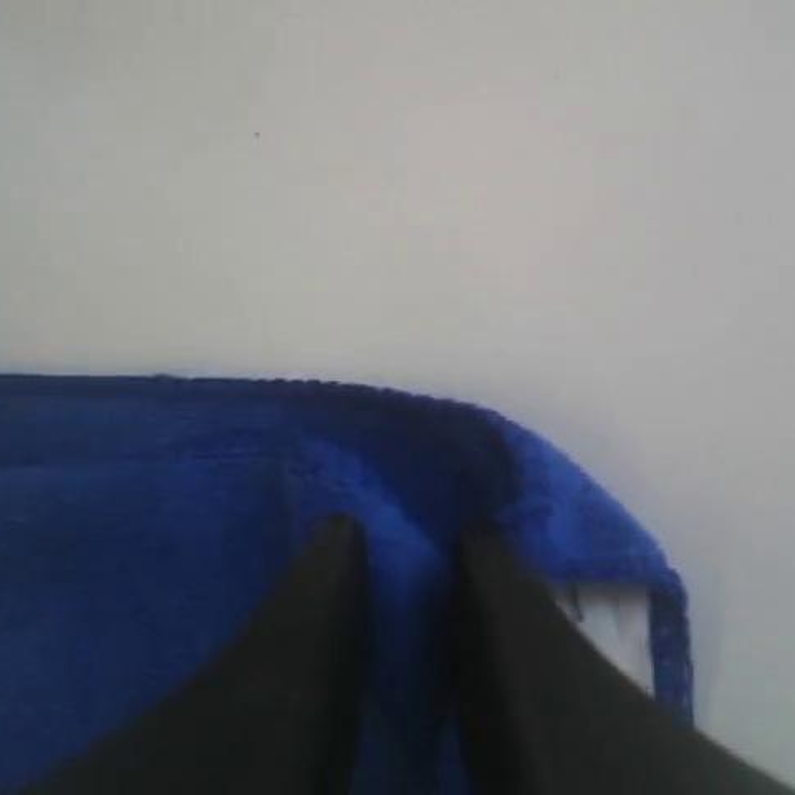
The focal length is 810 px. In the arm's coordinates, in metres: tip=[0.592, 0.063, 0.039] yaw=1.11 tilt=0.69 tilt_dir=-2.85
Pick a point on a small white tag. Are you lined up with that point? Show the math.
Small white tag: pixel (615, 630)
Spot straight below the gripper: (494, 559)
Gap right in the picture ~ 0.023 m
Gap up in the picture ~ -0.009 m
Picture right, in the arm's axes = (cos(yaw), sin(yaw)) = (cos(1.11), sin(1.11)) = (0.445, 0.896)
Picture up, in the arm's axes = (-sin(yaw), cos(yaw)) = (-0.896, 0.445)
Move = gap right * picture right + gap up * picture up = 0.023 * (0.445, 0.896) + (-0.009) * (-0.896, 0.445) = (0.018, 0.017) m
New position = tip + move = (0.592, 0.063) + (0.018, 0.017) = (0.610, 0.080) m
Distance to move = sqrt(0.018**2 + 0.017**2) = 0.025 m
Lined up (within 0.02 m)? 0.025 >= 0.02, so no
